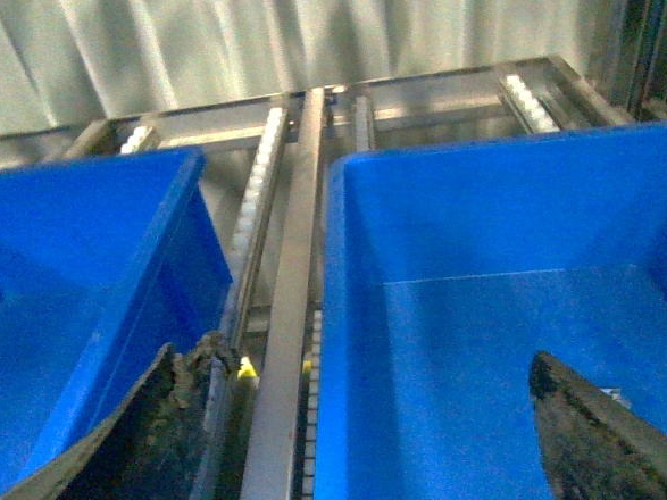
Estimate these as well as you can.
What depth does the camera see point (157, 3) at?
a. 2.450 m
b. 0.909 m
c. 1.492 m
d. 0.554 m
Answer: b. 0.909 m
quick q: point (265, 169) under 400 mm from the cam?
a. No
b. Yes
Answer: a. No
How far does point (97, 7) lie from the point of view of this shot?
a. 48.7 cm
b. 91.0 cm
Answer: b. 91.0 cm
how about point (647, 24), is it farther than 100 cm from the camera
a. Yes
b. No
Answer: b. No
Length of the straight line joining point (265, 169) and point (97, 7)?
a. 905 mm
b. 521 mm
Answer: b. 521 mm
